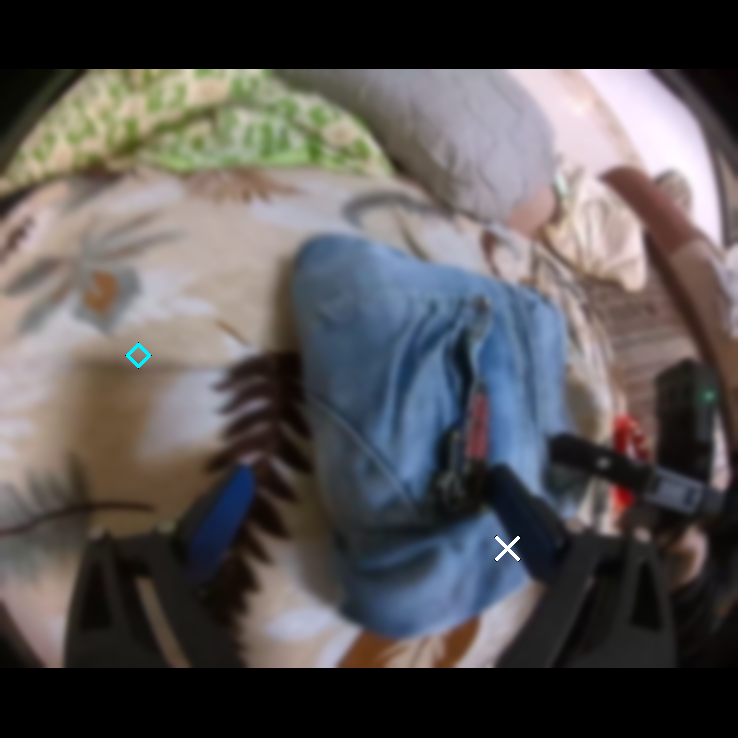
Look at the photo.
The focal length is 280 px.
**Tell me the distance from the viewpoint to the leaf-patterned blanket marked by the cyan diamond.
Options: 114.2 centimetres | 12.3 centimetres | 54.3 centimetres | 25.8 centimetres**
12.3 centimetres

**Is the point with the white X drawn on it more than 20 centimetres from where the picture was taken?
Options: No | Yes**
No

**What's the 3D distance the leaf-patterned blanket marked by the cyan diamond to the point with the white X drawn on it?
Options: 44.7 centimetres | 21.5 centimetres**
21.5 centimetres

